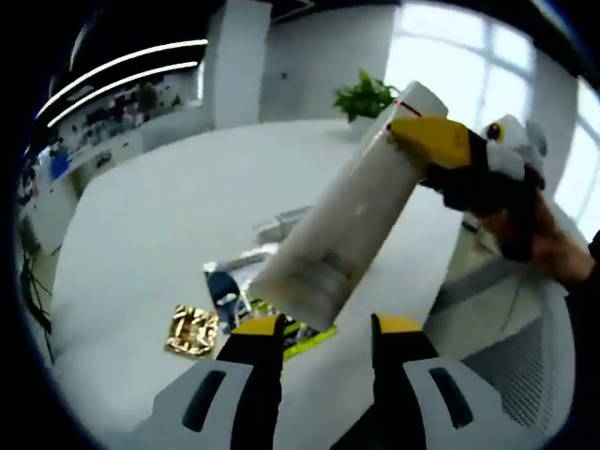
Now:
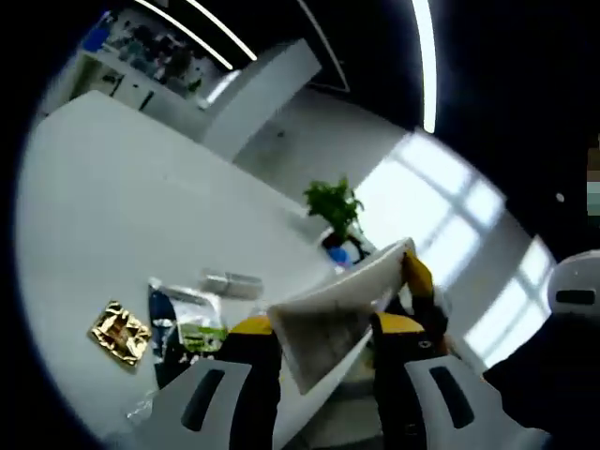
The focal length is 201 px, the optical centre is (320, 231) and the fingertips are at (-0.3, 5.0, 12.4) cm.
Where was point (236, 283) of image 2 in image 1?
[289, 221]
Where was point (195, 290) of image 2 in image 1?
[252, 249]
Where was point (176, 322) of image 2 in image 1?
[239, 292]
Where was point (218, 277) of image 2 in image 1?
[268, 226]
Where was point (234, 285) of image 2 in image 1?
[288, 224]
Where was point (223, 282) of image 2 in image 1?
[275, 227]
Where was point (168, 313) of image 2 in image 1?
[229, 287]
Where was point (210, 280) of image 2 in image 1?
[261, 233]
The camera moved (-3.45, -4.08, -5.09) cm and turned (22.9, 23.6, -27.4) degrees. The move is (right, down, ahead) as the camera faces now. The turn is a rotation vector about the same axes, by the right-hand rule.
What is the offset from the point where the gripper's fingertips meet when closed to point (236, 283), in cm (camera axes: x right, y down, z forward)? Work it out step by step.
Same point in image 1: (289, 221)
Lens distortion: too large to triangulate
Depth ≈ 29.9 cm
Right of the camera ≈ -13.7 cm
Down from the camera ≈ 8.5 cm
Offset = (right, down, depth) − fingertips = (-13.7, 8.5, 29.9) − (-0.3, 5.0, 12.4) = (-13.4, 3.5, 17.5) cm
Between the fingers? no
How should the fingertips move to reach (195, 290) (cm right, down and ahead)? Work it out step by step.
Same point in image 1: (252, 249)
Lens distortion: too large to triangulate
Depth ≈ 24.5 cm
Right of the camera ≈ -18.5 cm
Down from the camera ≈ 8.7 cm
Offset = (right, down, depth) − fingertips = (-18.5, 8.7, 24.5) − (-0.3, 5.0, 12.4) = (-18.2, 3.7, 12.1) cm
Between the fingers? no
